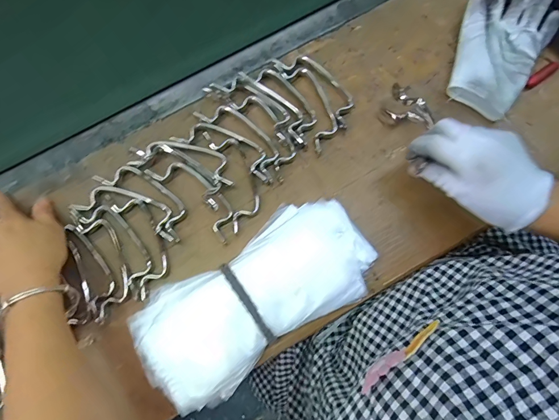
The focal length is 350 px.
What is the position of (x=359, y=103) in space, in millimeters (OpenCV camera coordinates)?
(101, -134, 441)

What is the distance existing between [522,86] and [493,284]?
298 mm

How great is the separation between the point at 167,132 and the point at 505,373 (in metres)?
0.402

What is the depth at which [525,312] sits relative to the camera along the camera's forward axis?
0.231m

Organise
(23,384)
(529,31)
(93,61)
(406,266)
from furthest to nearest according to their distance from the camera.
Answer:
(93,61)
(529,31)
(406,266)
(23,384)

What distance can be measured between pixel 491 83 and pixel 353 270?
272 millimetres

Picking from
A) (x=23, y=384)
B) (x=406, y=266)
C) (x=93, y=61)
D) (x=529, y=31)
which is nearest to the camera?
(x=23, y=384)

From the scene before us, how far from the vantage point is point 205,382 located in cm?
34.8

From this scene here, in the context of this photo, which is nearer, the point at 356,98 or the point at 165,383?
the point at 165,383

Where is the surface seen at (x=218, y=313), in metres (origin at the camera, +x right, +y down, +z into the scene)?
(-0.064, 0.109, 0.369)

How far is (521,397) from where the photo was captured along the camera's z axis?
186 millimetres

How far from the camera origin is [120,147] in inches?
17.11

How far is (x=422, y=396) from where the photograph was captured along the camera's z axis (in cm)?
20.4

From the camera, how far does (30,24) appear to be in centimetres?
44.8

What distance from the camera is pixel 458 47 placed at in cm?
44.1

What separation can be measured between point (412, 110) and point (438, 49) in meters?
0.109

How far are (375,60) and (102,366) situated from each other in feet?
1.633

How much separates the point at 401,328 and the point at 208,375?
195 mm

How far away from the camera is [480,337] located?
21.5 cm

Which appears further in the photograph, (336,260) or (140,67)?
(140,67)

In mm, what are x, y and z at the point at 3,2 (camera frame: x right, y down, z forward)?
(-340, -256, 432)

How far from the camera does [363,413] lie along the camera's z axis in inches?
8.97

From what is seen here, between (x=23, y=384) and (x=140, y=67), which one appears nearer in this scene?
(x=23, y=384)
